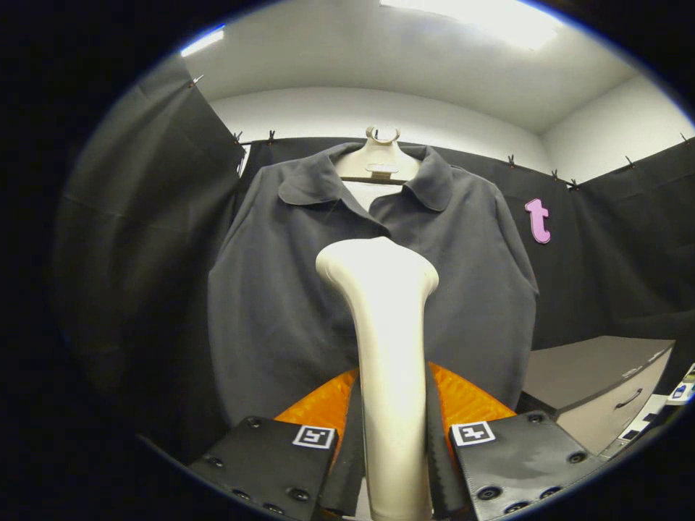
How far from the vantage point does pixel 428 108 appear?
184.8 centimetres

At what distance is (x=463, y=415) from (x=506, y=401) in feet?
0.827

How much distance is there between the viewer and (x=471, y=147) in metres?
1.735

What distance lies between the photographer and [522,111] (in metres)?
1.559

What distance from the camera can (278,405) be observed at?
0.722 ft

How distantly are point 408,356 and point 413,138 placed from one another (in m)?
2.141

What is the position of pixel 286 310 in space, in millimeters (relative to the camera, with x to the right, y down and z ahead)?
(-73, 64, 258)

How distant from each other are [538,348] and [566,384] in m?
0.971

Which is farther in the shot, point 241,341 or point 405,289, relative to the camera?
point 241,341

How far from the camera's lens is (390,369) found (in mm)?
104

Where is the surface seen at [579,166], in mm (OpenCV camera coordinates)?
(2208, -1147, 1214)

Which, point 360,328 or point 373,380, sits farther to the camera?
point 360,328

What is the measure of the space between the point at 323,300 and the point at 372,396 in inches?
6.86

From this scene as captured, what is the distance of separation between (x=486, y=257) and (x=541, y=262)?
1.079 metres

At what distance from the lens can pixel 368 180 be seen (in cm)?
33.6

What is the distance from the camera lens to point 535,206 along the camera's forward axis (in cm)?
99.9

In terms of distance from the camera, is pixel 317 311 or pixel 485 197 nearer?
pixel 317 311

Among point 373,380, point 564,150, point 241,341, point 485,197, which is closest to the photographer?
point 373,380

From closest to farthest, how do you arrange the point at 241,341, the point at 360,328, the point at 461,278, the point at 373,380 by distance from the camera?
the point at 373,380 → the point at 360,328 → the point at 241,341 → the point at 461,278

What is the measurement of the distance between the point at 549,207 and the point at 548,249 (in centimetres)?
34.0

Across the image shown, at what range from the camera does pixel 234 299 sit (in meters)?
0.248

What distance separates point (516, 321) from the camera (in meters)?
0.242

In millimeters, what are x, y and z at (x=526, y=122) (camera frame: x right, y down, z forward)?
(2055, -2034, 1703)
